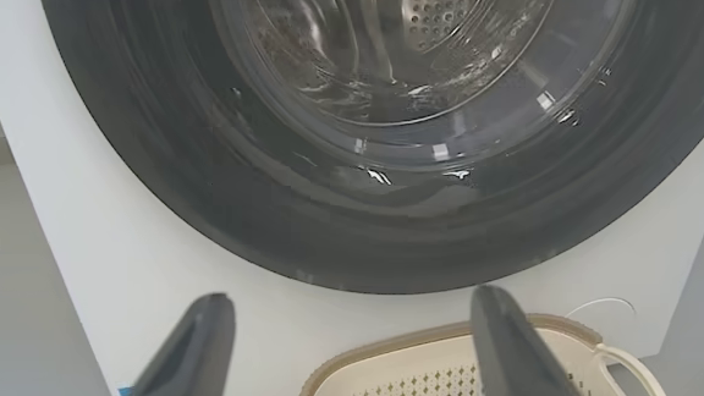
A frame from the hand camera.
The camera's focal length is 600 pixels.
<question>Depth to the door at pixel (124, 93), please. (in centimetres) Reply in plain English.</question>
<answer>Maybe 35.6 centimetres.</answer>
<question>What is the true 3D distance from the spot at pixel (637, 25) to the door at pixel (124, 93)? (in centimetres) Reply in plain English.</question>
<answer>Close to 35.3 centimetres.</answer>
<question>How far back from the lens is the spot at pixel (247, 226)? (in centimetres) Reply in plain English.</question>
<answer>Its depth is about 42.4 centimetres.</answer>
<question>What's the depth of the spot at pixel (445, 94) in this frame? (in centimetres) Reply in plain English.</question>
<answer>I'd say 49.1 centimetres.</answer>
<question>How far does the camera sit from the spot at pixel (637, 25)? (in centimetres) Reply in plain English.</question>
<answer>Somewhere near 43.0 centimetres.</answer>
